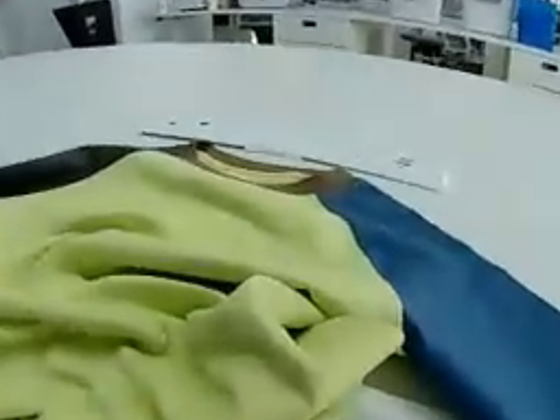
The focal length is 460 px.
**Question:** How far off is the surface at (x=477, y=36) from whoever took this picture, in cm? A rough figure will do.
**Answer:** 184 cm

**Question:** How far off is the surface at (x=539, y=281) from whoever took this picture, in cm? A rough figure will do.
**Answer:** 24 cm

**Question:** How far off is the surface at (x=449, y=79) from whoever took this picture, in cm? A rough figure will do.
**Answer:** 74 cm

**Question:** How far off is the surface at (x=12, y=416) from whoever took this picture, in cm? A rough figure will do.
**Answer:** 14 cm

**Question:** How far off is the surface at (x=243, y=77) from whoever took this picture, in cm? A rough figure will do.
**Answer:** 67 cm

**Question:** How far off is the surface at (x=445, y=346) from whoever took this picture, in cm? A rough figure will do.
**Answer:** 18 cm

